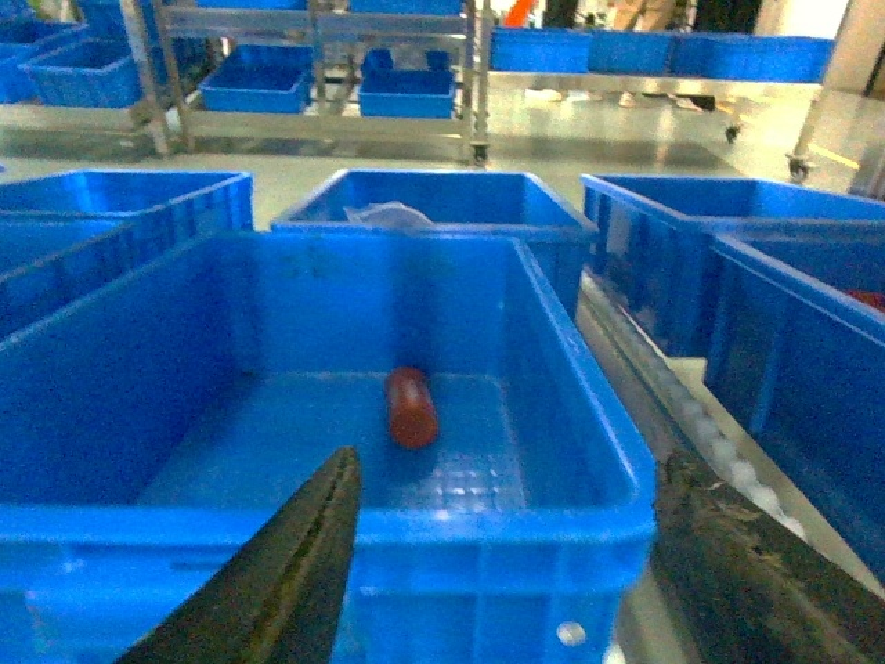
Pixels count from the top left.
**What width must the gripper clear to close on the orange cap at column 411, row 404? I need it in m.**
It measures about 0.040 m.

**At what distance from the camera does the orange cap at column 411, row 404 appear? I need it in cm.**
Close to 48.8 cm.

